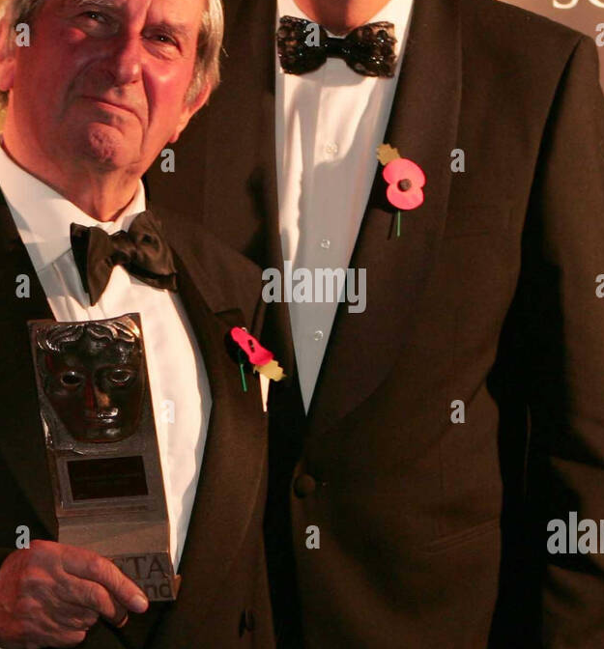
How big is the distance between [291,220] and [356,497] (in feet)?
1.45

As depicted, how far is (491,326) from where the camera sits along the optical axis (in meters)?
2.03

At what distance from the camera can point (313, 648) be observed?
1999 millimetres

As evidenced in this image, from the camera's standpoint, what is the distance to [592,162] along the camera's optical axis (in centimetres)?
207

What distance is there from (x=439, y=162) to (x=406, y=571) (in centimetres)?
62

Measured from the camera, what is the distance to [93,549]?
5.88ft

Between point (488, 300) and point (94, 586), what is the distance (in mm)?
727

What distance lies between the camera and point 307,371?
205 cm

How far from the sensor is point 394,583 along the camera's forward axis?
6.61 ft

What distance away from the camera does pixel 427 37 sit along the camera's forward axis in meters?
2.13

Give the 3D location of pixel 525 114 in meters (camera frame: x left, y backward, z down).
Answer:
(-0.34, -2.08, -0.32)

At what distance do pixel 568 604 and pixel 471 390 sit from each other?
35cm

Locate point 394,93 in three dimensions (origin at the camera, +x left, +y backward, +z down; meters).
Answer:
(-0.15, -2.12, -0.36)

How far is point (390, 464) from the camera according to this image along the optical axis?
6.56 ft

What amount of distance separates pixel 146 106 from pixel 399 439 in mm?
611

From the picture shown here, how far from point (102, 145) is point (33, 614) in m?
0.64

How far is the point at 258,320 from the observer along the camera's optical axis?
6.68ft

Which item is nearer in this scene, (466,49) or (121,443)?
(121,443)

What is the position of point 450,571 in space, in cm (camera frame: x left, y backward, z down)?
(-22, -203, 37)
